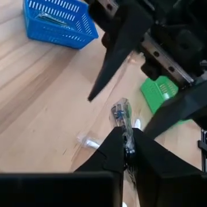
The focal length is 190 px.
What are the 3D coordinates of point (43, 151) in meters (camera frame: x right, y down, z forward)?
(-0.092, 0.074, 0.290)

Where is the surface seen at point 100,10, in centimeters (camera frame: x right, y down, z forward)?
(-0.2, -9.3, 18.6)

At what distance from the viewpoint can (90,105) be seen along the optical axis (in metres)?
0.387

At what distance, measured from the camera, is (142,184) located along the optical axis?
75 millimetres

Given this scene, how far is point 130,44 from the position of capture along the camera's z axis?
14.5 centimetres

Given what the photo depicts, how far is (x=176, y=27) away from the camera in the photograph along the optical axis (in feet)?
0.511

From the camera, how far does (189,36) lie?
0.156 m

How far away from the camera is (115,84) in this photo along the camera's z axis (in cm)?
46.7

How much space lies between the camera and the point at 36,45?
0.384 meters

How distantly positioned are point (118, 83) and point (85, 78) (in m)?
0.097

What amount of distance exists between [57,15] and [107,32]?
12.98 inches

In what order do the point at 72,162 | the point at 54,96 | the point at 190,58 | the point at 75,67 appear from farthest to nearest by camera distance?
the point at 75,67 > the point at 54,96 > the point at 72,162 > the point at 190,58

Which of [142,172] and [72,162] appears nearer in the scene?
[142,172]

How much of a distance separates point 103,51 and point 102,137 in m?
0.253

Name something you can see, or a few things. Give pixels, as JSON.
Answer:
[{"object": "clear wrapper", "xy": [120, 111]}]

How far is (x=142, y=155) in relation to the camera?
72 mm

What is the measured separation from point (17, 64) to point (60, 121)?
128 mm

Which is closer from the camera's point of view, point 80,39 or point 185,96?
point 185,96
